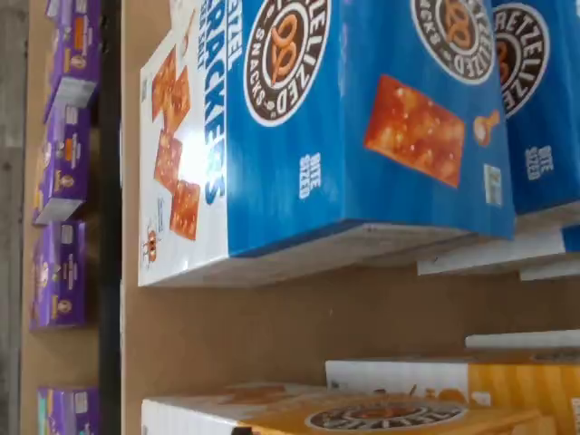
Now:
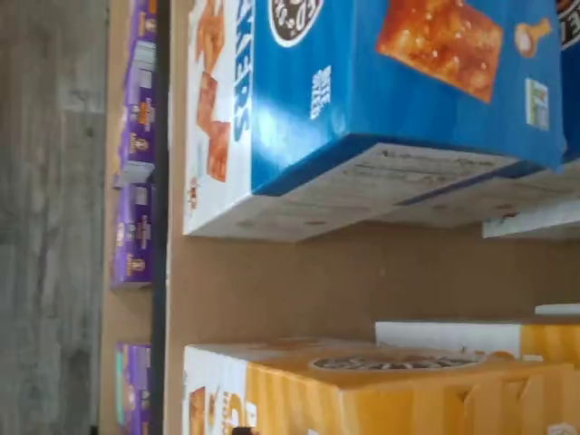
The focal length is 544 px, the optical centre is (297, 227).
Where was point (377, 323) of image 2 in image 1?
[327, 362]
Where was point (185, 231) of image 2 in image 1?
[140, 283]
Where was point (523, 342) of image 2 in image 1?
[471, 379]
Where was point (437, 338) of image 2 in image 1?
[389, 377]
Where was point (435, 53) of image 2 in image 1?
[412, 148]
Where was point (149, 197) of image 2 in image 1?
[76, 234]
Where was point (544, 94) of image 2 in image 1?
[498, 176]
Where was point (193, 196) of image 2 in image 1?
[152, 249]
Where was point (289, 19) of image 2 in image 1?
[268, 101]
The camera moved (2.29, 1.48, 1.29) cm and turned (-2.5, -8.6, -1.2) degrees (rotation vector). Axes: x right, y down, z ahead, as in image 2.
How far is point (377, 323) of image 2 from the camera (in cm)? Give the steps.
In image 1: (327, 362)
Lens distortion: small
With the camera's turn undone = (327, 362) rotated by (2.5, 8.6, 1.2) degrees = (407, 341)
Disparity in x = 407 - 377 = 30 px
Pixels from centre = 407 - 297 = 110 px
Depth = (focal length * move right - pixels from centre * move ahead) / disparity = (544 * 2.29 - 110 * 1.29) / 30 = (1245.76 - 141.9) / 30 = 1103.86 / 30 = 36.8 cm
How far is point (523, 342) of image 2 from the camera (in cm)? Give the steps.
In image 1: (471, 379)
Lens distortion: small
With the camera's turn undone = (471, 379) rotated by (2.5, 8.6, 1.2) degrees = (560, 367)
Disparity in x = 560 - 523 = 37 px
Pixels from centre = 560 - 297 = 263 px
Depth = (focal length * move right - pixels from centre * move ahead) / disparity = (544 * 2.29 - 263 * 1.29) / 37 = (1245.76 - 339.27) / 37 = 906.49 / 37 = 24.5 cm
